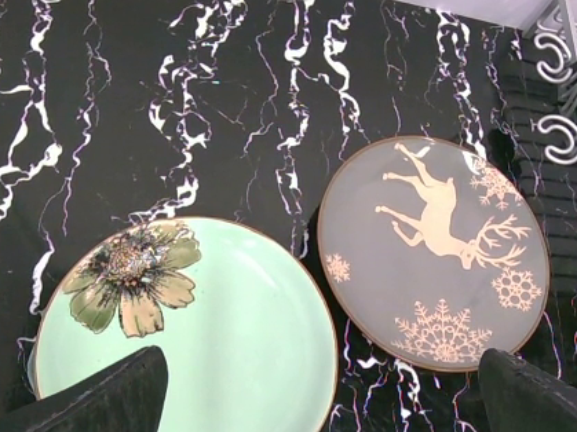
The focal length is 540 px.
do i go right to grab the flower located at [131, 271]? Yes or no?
No.
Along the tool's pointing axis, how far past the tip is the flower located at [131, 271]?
Approximately 0.173 metres.
